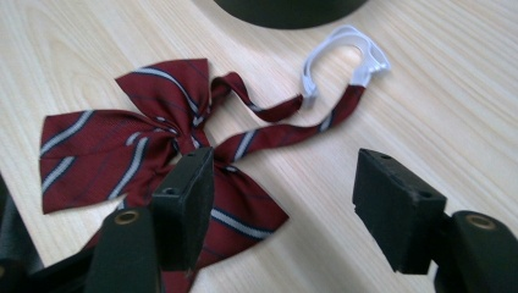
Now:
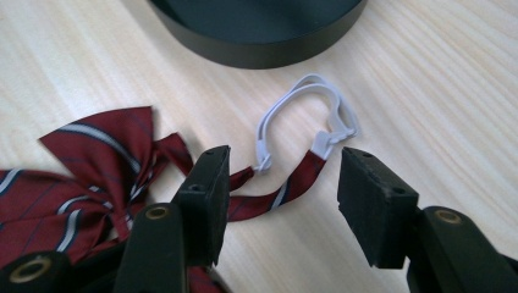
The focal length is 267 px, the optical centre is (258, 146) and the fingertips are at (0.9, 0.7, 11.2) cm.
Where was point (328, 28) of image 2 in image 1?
out of view
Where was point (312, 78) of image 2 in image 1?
[345, 30]
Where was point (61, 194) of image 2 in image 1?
[130, 128]
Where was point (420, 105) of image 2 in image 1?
[440, 51]
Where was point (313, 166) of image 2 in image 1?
[354, 94]
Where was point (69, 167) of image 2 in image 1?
[138, 103]
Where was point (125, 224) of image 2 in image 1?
[190, 143]
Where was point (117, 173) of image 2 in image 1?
[182, 105]
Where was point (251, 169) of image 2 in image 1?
[301, 96]
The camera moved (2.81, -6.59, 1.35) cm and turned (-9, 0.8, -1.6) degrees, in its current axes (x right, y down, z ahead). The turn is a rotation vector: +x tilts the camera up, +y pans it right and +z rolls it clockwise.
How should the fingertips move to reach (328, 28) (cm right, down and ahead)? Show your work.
Same point in image 1: out of view, so can't triangulate
Depth by eye: about 13.8 cm
Right of the camera = (x - centre x) * depth / focal length = (328 - 258) * 13.8 / 267 = 3.6 cm
Down from the camera = (y - centre y) * depth / focal length = (28 - 146) * 13.8 / 267 = -6.1 cm
Offset = (right, down, depth) - fingertips = (3.6, -6.1, 13.8) - (0.9, 0.7, 11.2) = (2.7, -6.8, 2.6) cm
Would closing now pinch that exact spot? no
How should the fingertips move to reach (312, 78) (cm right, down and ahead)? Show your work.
Same point in image 1: (345, 30)
Lens distortion: small
With the camera's turn undone = (345, 30) rotated by (9, -0.8, 1.6) degrees = (352, -21)
Parallax in y = -21 - 78 = -99 px
Pixels from centre = -21 - 146 = -167 px
Depth = (focal length * move down - pixels from centre * move ahead) / parallax = (267 * (-6.59) - (-167) * 1.35) / (-99) = (-1759.53 - (-225.45)) / (-99) = -1534.08 / (-99) = 15.5 cm
Right of the camera = (x - centre x) * depth / focal length = (312 - 258) * 15.5 / 267 = 3.1 cm
Down from the camera = (y - centre y) * depth / focal length = (78 - 146) * 15.5 / 267 = -3.9 cm
Offset = (right, down, depth) - fingertips = (3.1, -3.9, 15.5) - (0.9, 0.7, 11.2) = (2.2, -4.6, 4.3) cm
Would closing now pinch that exact spot? no
